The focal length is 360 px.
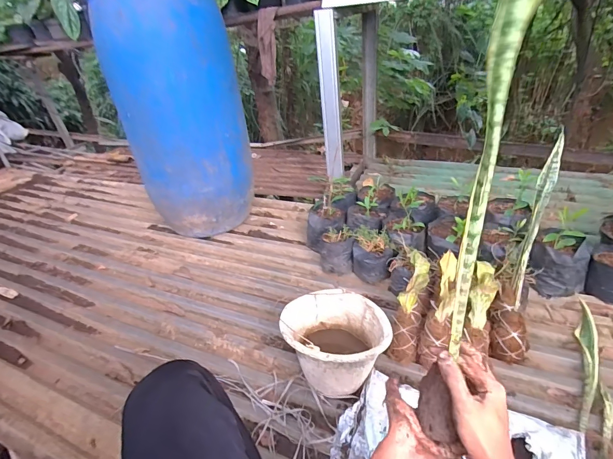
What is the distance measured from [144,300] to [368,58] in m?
1.475

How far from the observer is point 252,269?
130.2 cm

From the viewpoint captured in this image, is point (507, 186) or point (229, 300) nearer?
point (229, 300)

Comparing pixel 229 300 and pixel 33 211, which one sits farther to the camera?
pixel 33 211

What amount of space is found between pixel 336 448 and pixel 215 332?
47.7 cm

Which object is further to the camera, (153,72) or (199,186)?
(199,186)

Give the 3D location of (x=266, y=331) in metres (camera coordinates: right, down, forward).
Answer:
(-0.119, 0.303, 1.058)

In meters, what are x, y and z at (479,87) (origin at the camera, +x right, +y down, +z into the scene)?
(0.587, -0.480, 1.209)

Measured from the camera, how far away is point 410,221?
3.911ft

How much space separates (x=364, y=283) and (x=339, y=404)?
0.447 m

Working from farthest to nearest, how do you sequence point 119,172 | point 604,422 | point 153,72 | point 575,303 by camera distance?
1. point 119,172
2. point 153,72
3. point 575,303
4. point 604,422

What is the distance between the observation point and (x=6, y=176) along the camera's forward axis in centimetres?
220.5

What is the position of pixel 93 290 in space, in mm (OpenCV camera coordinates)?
(-765, 219, 1282)

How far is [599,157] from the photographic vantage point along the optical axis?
1664 mm

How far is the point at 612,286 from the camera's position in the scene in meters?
0.946

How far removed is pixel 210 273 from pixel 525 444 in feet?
3.303

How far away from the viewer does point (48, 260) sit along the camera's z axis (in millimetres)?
1429

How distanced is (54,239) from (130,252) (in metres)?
0.421

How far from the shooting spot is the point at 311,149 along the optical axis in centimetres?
216.0

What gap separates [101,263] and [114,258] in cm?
5.0

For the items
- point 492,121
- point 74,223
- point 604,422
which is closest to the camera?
point 492,121

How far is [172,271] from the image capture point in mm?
1316

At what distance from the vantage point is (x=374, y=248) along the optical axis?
1.148 metres
